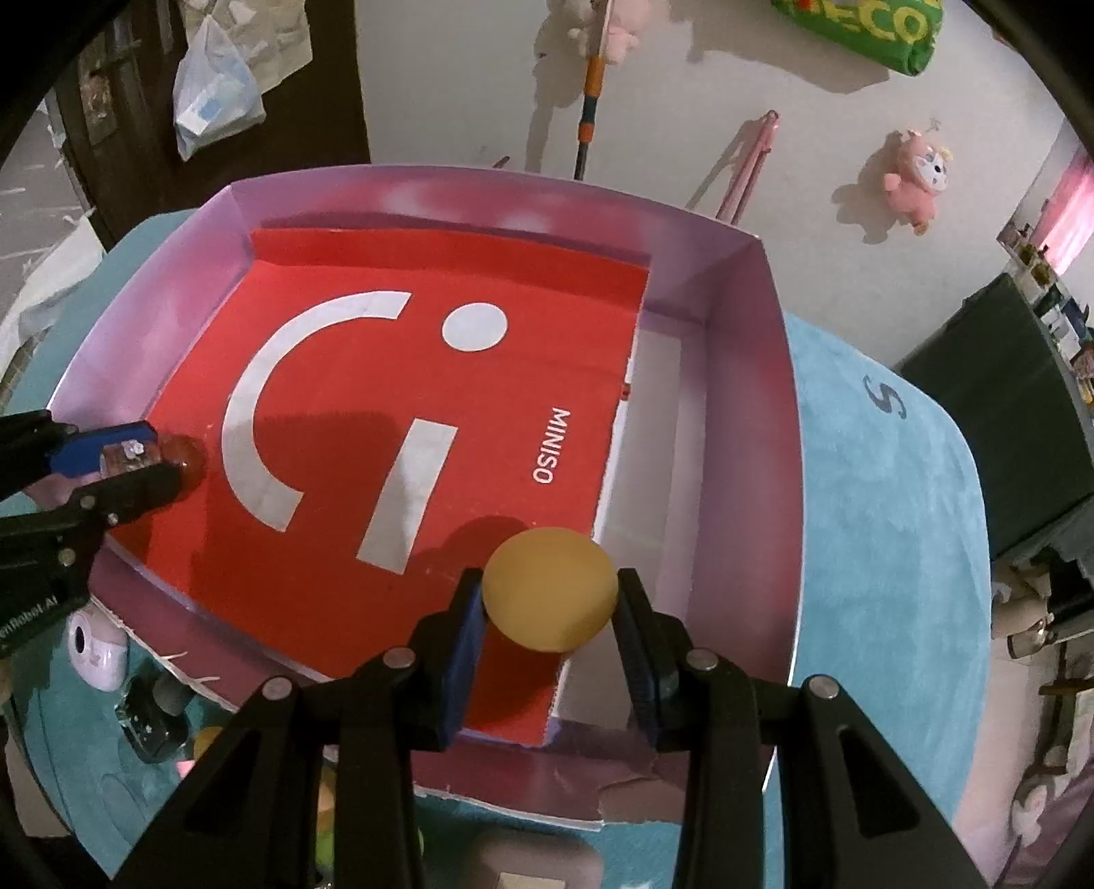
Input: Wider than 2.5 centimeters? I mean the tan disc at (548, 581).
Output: Yes.
